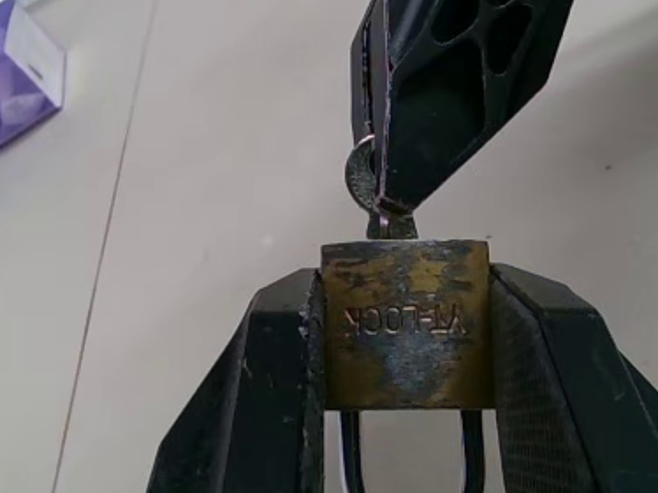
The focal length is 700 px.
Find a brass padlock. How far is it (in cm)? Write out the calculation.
Position in the image: (405, 301)
Edges: (405, 241), (410, 406)
Span in the image = √((410 − 405)² + (406 − 241)²) = 165 px
Real span ≈ 2.2 cm
Depth = focal length × real span / span in the image = 700 × 2.2 / 165 = 9.3 cm
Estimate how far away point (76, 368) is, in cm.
31.9
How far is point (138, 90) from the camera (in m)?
0.466
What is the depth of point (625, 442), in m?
0.061
